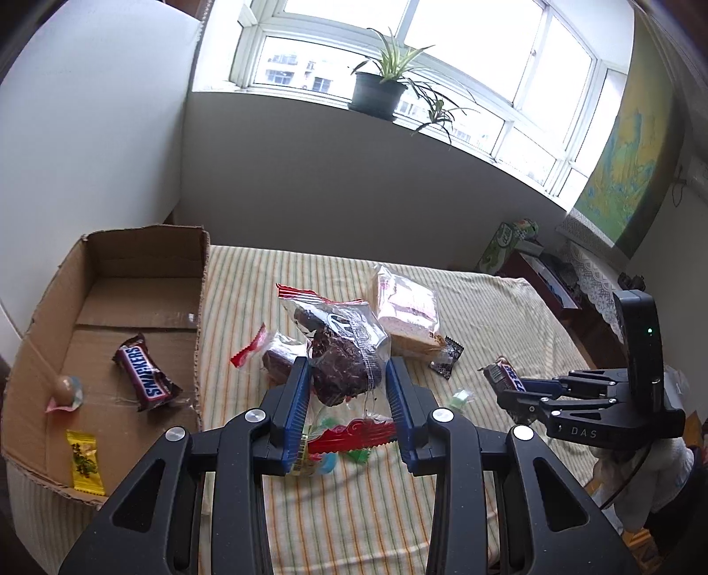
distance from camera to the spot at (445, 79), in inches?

42.1 in

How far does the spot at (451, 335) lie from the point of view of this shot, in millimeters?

331 mm

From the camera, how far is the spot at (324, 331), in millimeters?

121 mm

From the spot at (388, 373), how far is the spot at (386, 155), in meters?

0.713 m

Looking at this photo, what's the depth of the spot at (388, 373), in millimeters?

104 mm

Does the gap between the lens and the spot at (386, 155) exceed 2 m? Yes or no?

no

